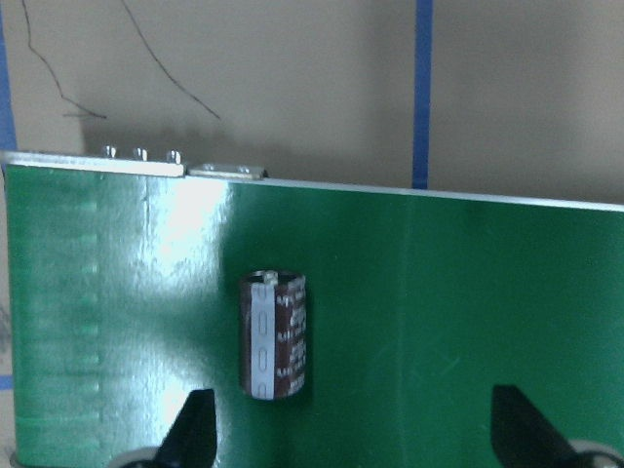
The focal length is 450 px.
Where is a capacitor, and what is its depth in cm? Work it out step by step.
Position in the image: (271, 336)
Endpoints: (273, 270), (273, 399)
Apparent size = 399 - 270 = 129 px
True size: about 6.0 cm
Depth = focal length * true size / apparent size = 450 * 6.0 / 129 = 20.9 cm
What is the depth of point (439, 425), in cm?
23.2
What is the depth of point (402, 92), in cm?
27.2
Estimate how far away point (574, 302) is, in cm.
22.9
